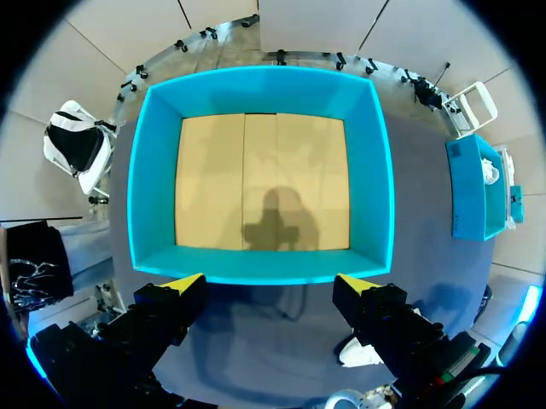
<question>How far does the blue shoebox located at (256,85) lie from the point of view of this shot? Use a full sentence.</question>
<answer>The scene depth at the blue shoebox located at (256,85) is 9.6 inches.</answer>
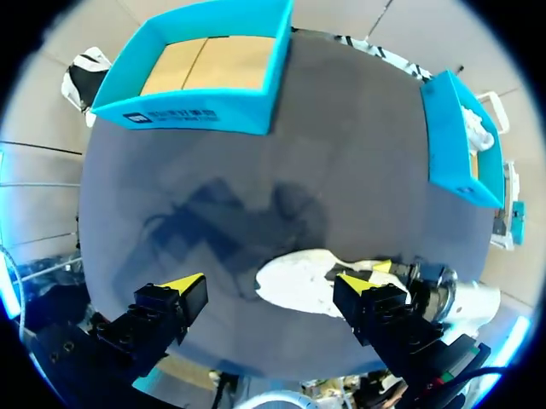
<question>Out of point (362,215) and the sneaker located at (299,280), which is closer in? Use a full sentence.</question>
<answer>Of point (362,215) and the sneaker located at (299,280), nearest the camera position is the sneaker located at (299,280).</answer>
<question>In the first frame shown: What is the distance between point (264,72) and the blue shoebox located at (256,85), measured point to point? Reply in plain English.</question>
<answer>Straight-line distance, point (264,72) to the blue shoebox located at (256,85): 1.4 inches.</answer>
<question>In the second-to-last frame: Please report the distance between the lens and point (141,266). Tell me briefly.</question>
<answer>The z-distance from the camera to point (141,266) is 8.0 inches.</answer>
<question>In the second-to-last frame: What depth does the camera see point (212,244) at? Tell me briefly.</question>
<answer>The depth of point (212,244) is 13.2 inches.</answer>
